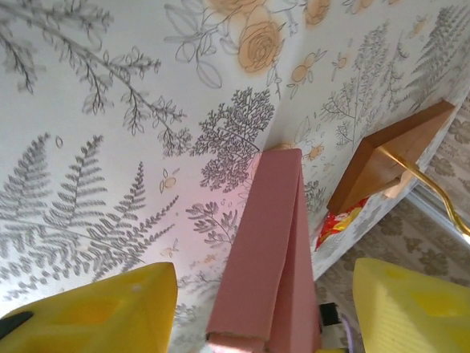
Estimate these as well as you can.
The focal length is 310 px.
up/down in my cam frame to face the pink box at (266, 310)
down
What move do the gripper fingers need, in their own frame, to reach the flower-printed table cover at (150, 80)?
48 millimetres to the left / 45 millimetres up / 63 millimetres forward
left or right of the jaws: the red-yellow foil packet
right
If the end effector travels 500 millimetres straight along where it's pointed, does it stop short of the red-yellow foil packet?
nope
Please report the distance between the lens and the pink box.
125 millimetres
